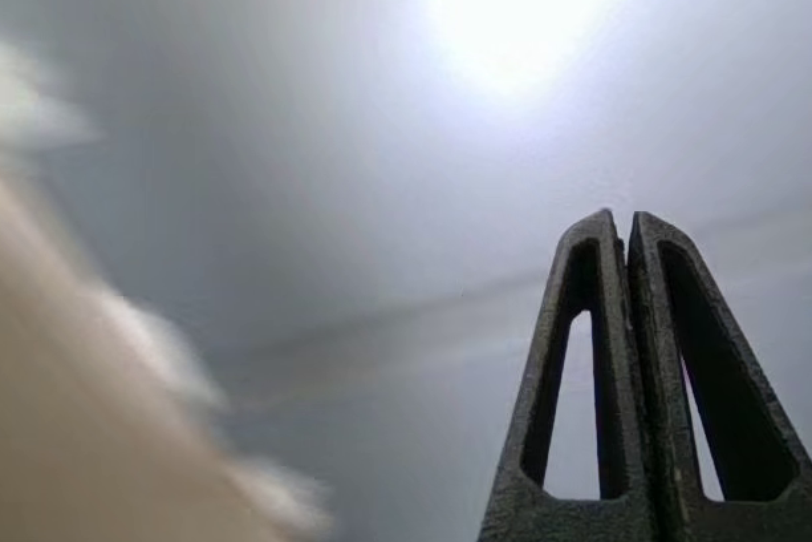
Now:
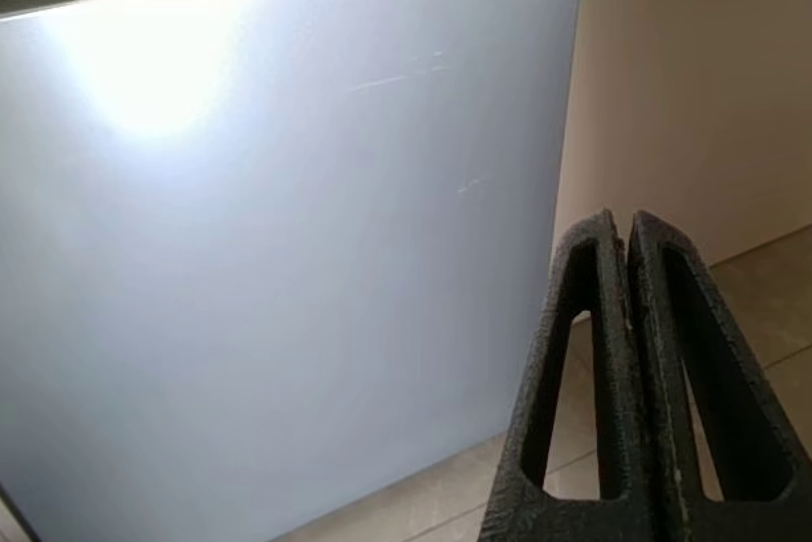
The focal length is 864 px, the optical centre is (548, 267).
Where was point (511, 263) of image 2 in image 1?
out of view
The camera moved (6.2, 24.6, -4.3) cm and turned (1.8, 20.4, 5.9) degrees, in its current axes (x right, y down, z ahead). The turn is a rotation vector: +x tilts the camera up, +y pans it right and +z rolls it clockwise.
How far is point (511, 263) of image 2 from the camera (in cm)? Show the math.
Same point in image 1: out of view, so can't triangulate
Estimated depth: about 102.2 cm
